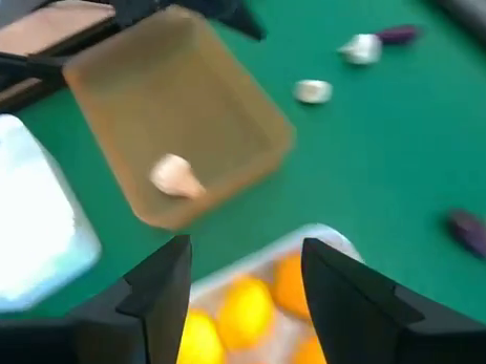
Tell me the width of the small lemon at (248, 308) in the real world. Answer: 48 millimetres
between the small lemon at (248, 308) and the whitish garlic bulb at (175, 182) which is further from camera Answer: The whitish garlic bulb
